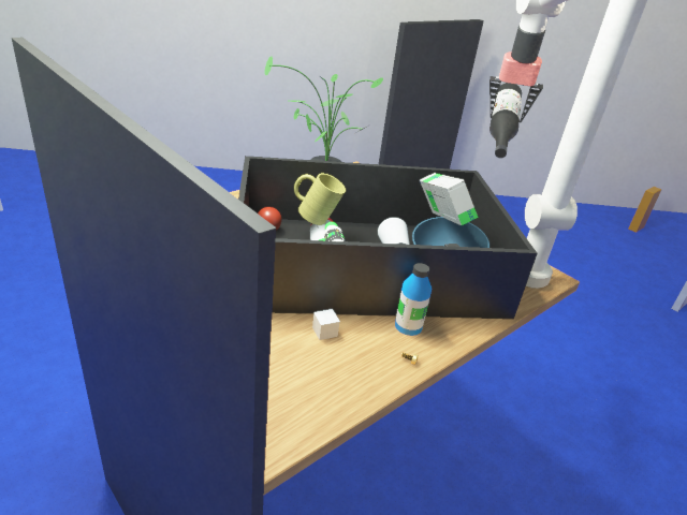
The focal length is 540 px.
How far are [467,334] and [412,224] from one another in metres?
0.441

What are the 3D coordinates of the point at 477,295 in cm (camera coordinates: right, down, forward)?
(27.8, 7.9, 111.6)

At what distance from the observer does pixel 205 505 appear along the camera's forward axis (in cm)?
93.5

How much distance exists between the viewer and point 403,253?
104.1 cm

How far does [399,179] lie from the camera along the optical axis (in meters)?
1.384

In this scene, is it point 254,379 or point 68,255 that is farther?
point 68,255

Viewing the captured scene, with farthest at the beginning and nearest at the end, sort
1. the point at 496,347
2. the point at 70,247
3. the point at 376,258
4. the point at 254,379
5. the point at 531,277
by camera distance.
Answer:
the point at 496,347
the point at 531,277
the point at 70,247
the point at 376,258
the point at 254,379

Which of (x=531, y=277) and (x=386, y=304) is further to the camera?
(x=531, y=277)

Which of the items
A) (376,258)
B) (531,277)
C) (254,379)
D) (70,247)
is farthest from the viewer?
(531,277)

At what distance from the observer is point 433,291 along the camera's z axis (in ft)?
3.606

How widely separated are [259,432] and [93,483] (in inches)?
53.88

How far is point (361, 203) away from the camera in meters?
1.411

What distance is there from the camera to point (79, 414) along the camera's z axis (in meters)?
1.955

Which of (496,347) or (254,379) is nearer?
(254,379)

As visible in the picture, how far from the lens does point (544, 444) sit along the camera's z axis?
6.790ft

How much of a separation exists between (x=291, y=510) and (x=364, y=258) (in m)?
1.092

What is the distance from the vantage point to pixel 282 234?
4.432ft

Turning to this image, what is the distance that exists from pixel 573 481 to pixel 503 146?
1.306m

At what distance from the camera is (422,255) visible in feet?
3.440

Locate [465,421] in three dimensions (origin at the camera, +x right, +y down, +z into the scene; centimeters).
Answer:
(48.3, 64.9, 212.6)

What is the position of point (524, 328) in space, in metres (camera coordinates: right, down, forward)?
(0.900, 0.355, 2.668)

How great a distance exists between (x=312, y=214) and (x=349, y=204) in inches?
7.48

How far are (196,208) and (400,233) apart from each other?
2.432 ft
